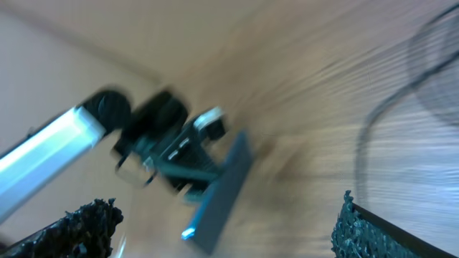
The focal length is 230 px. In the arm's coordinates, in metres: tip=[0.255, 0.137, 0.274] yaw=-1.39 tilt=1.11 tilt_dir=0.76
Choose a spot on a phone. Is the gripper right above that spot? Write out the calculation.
Phone: pixel (223, 187)
Going straight down, the gripper lands at: (409, 225)
Gap right in the picture ≈ -0.148 m
Gap up in the picture ≈ 0.043 m
Picture right, in the arm's axes = (cos(yaw), sin(yaw)) = (cos(-1.39), sin(-1.39)) = (0.180, -0.984)
Picture up, in the arm's axes = (-sin(yaw), cos(yaw)) = (0.984, 0.180)
Move = gap right × picture right + gap up × picture up = -0.148 × (0.180, -0.984) + 0.043 × (0.984, 0.180) = (0.016, 0.153) m
Target = tip + move = (0.255, 0.137) + (0.016, 0.153) = (0.271, 0.290) m
Distance to move = √(0.016² + 0.153²) = 0.154 m
Lined up (within 0.02 m)? 0.154 ≥ 0.02, so no
